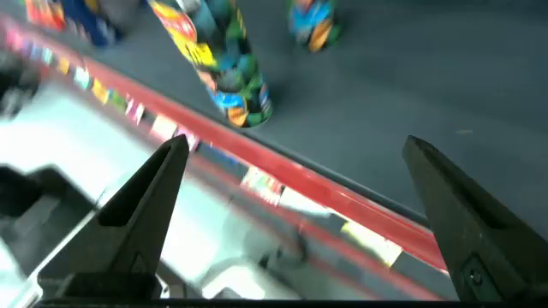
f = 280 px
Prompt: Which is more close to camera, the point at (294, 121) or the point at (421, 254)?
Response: point at (421, 254)

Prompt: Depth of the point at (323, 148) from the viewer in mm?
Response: 313

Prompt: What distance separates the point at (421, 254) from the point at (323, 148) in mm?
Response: 139

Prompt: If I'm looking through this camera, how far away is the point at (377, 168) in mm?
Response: 286

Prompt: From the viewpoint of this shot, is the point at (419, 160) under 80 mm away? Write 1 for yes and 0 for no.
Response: 0

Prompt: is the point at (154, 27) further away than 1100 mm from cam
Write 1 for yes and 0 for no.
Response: 0

